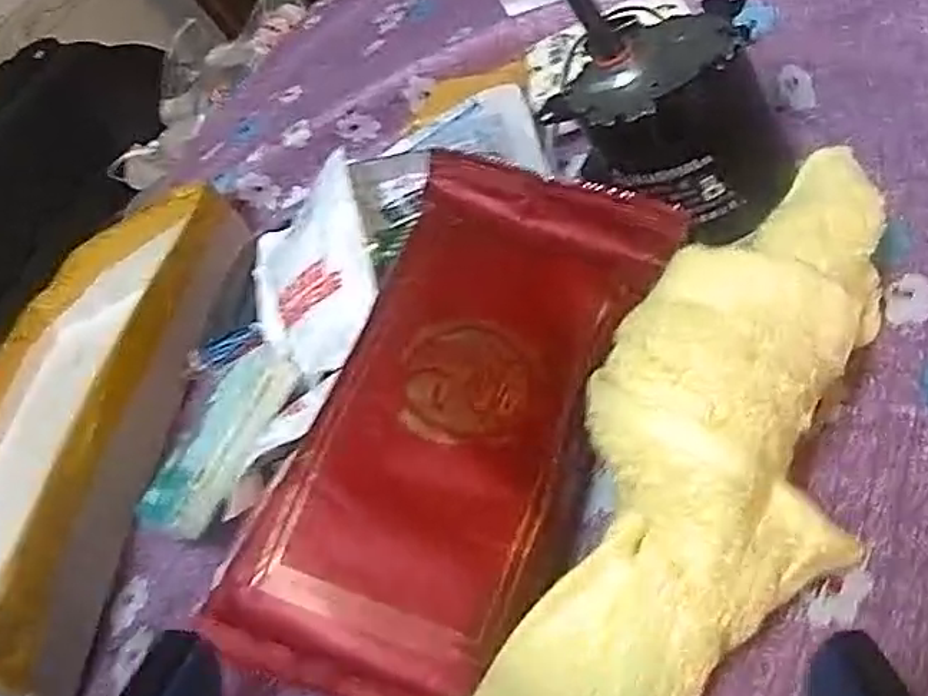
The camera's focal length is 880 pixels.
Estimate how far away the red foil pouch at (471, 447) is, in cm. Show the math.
True size ≈ 6.9 cm
Endpoints: (335, 381), (575, 499)
Size in the image = √((575 − 335)² + (499 − 381)²) = 267 px
Distance = focal length × true size ÷ size in the image = 880 × 6.9 ÷ 267 = 22.7 cm
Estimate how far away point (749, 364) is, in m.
0.176
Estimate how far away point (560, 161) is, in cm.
34.6
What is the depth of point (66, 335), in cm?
53.4
